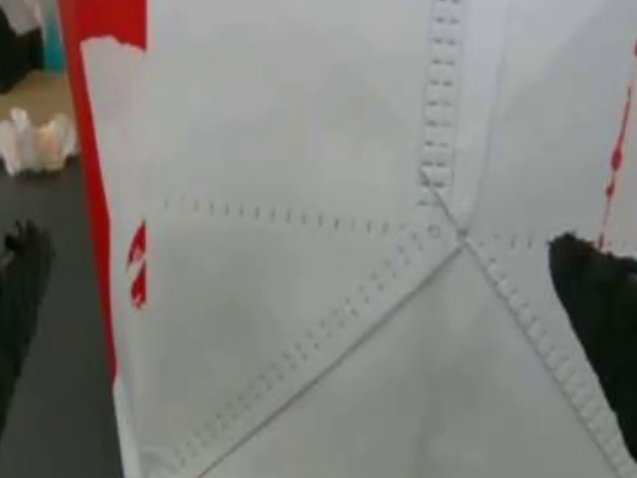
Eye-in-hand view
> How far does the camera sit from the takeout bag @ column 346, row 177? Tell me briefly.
7.3 inches or so.
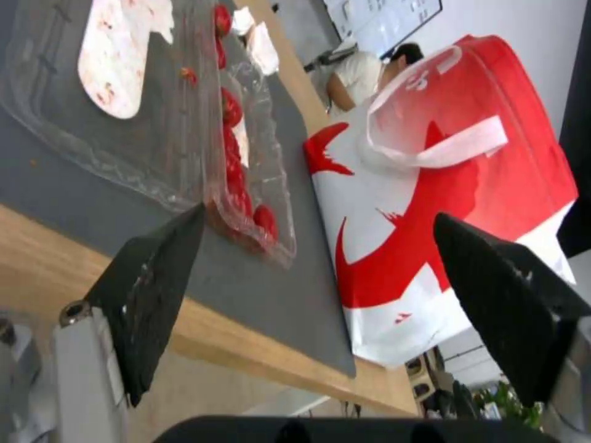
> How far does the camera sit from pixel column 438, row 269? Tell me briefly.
13.2 inches or so.
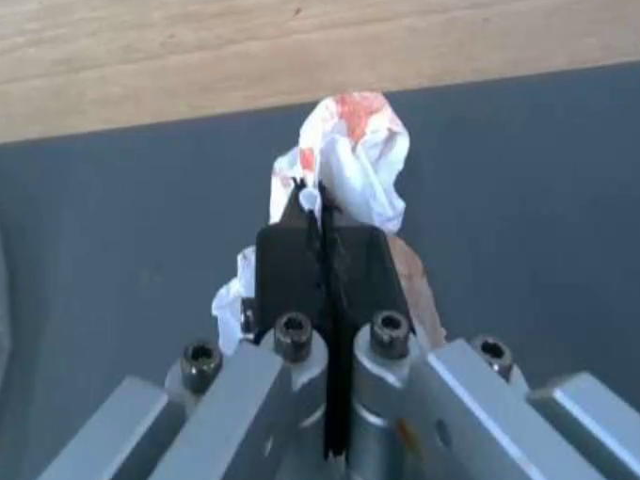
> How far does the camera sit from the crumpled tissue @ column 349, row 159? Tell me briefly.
5.7 inches or so.
